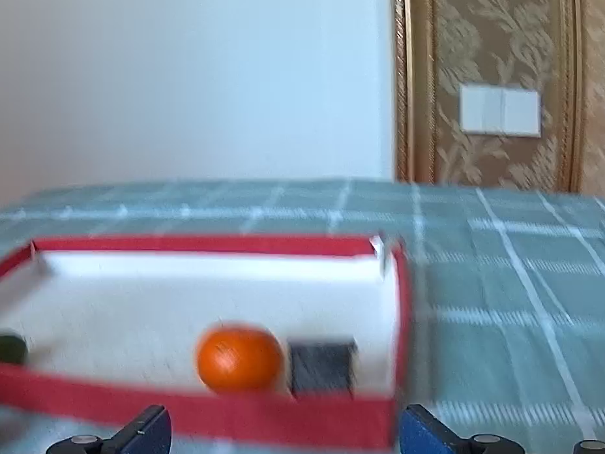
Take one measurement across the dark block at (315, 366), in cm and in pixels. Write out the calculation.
Real size ≈ 3.0 cm
Opposite edges: (289, 368), (353, 365)
Size in pixels = √((353 − 289)² + (368 − 365)²) = 64 px
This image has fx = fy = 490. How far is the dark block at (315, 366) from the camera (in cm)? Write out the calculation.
Distance = focal length × real size ÷ size in pixels = 490 × 3.0 ÷ 64 = 23.0 cm
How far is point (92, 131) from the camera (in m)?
0.895
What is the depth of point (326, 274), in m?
0.375
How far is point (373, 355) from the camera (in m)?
0.285
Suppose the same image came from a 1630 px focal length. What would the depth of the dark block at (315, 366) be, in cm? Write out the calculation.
Distance = focal length × real size ÷ size in pixels = 1630 × 3.0 ÷ 64 = 76.4 cm
